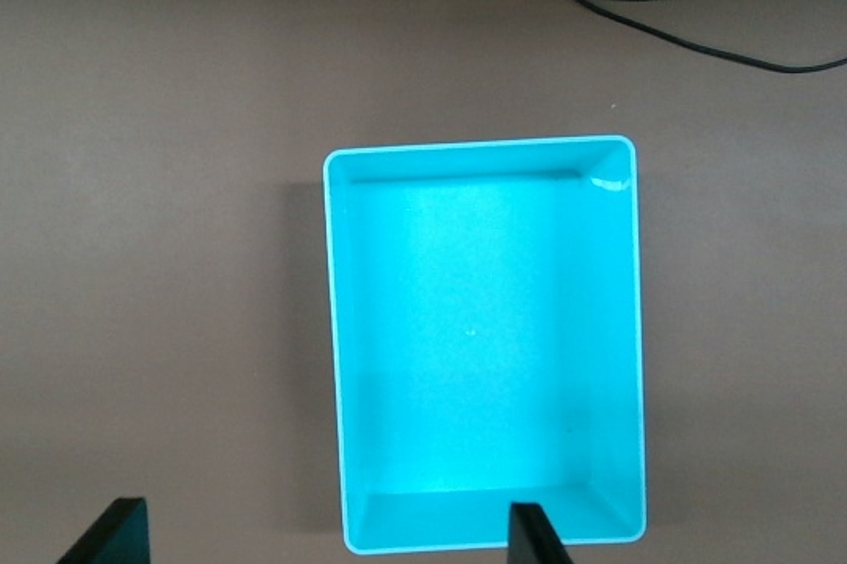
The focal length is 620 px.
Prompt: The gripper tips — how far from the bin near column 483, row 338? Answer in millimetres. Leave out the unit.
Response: 426

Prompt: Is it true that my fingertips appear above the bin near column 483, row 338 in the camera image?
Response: no

